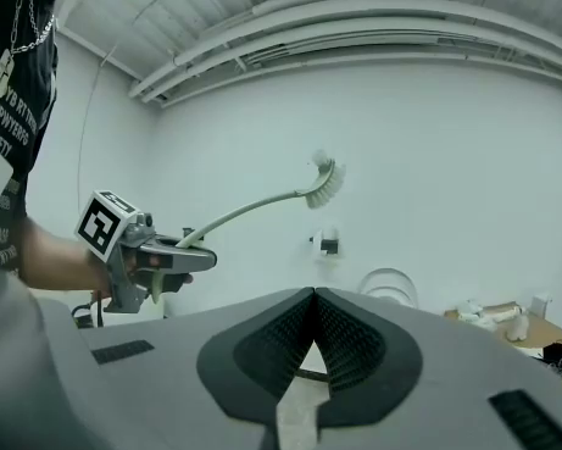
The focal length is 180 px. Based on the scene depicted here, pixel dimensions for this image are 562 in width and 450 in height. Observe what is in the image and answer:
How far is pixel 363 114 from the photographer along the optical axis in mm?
1037

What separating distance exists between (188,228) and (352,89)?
1.767 metres

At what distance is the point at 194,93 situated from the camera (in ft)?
5.360

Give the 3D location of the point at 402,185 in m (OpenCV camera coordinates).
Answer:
(0.749, -0.227, 0.959)

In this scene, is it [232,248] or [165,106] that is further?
[165,106]

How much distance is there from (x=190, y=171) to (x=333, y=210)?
1.390 meters

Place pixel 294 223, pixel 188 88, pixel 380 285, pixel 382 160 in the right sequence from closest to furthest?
pixel 380 285
pixel 382 160
pixel 294 223
pixel 188 88

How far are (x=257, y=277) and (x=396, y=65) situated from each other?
1961 mm

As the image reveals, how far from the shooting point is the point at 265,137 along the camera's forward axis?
1.355 m

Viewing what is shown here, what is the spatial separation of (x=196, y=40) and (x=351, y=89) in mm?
1566

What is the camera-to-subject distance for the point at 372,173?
40.79 inches

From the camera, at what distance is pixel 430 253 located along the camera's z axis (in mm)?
899

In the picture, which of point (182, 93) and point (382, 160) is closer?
point (382, 160)

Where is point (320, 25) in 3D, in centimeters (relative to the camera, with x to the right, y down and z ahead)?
(19.3, -132.5, 78.6)

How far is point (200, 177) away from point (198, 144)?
0.351 metres

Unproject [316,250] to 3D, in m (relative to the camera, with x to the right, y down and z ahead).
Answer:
(0.209, 0.158, 1.100)

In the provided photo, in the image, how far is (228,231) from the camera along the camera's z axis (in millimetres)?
1493

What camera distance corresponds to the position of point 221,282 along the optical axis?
152.9 centimetres

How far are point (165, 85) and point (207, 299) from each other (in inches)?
83.81

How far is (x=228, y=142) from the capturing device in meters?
1.505

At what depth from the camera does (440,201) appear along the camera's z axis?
0.860 m

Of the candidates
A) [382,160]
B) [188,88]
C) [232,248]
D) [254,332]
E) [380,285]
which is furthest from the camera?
[188,88]
